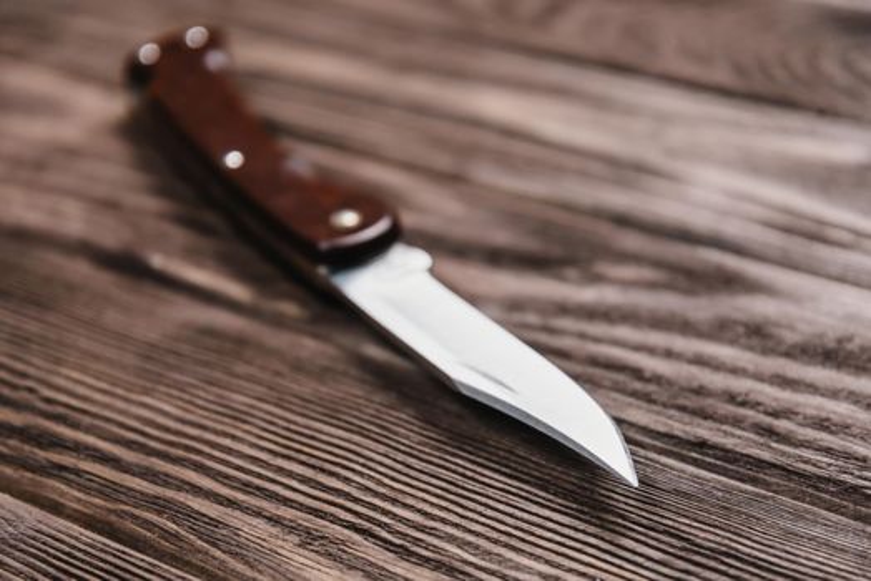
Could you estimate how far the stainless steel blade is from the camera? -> 0.256 metres
